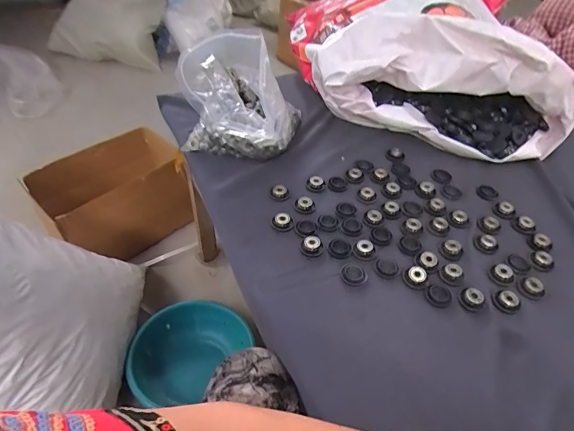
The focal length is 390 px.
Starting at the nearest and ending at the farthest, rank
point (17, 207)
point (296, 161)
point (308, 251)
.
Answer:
point (308, 251)
point (296, 161)
point (17, 207)

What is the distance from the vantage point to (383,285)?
0.507 meters

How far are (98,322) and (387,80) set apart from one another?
2.326ft

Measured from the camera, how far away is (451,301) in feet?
1.620

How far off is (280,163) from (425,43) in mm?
315

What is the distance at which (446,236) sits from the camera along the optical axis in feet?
1.885

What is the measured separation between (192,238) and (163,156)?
27.7 centimetres

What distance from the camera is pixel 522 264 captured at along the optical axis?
1.777ft

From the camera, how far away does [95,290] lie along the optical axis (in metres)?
0.763

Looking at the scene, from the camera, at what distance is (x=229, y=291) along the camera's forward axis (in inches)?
41.85

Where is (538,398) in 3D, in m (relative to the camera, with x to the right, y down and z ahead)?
(0.267, 0.194, 0.416)

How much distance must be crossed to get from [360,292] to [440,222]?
185 mm

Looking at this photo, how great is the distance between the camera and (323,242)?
1.796 feet

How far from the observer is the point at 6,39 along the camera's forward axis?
170.0cm

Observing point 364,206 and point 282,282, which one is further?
point 364,206

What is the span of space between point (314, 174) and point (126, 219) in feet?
1.984

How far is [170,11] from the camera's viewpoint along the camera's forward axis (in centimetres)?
203.0

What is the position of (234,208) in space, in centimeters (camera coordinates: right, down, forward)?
(-8.2, -1.1, 60.7)

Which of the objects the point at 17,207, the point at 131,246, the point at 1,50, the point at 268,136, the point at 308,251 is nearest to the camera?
the point at 308,251

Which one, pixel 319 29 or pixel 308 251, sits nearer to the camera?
pixel 308 251

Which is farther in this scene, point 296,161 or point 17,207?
point 17,207

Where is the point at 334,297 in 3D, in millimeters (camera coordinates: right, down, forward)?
(60, 104, 493)

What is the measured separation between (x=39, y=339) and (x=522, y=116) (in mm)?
913
